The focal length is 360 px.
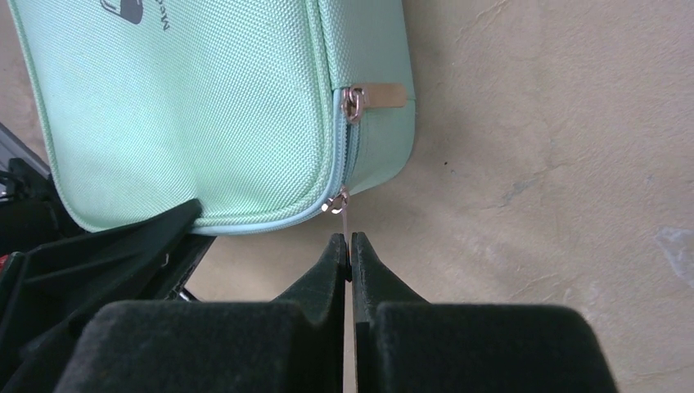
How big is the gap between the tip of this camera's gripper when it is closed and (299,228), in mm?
124

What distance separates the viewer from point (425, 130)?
0.695 feet

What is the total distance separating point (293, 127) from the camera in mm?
145

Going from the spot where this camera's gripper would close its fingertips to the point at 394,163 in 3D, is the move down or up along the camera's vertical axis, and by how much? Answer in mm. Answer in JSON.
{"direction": "up", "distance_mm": 37}

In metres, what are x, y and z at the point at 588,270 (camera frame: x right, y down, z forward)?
(0.125, 0.036, 0.187)

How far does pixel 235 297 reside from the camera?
1.035ft

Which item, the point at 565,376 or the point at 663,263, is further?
the point at 663,263

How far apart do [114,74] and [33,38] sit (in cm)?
7.7

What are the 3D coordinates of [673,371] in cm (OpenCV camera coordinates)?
(16.2, 8.5, 17.8)

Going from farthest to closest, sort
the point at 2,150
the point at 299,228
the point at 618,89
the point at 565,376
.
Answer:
the point at 2,150
the point at 299,228
the point at 618,89
the point at 565,376

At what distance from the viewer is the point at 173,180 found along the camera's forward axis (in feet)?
0.615

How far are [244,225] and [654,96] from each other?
7.86 inches

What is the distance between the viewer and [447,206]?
0.215 metres

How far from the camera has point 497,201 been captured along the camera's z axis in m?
0.201

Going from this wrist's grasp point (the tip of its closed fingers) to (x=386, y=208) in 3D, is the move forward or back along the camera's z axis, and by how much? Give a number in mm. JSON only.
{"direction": "forward", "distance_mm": 83}

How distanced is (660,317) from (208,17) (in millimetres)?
259

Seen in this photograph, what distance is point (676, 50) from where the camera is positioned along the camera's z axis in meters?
0.155

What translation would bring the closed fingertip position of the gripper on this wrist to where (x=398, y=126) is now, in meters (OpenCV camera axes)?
(0.024, -0.053, 0.029)

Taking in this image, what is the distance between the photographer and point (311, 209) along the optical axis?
150 millimetres

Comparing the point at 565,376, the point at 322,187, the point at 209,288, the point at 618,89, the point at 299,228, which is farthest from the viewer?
the point at 209,288

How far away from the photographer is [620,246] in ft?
0.586

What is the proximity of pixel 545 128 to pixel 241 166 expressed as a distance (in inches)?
6.08

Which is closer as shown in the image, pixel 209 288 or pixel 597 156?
pixel 597 156

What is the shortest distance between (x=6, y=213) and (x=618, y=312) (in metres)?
0.533

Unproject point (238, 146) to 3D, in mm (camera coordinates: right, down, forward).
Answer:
(-52, -26, 162)

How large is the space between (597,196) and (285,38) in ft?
0.549
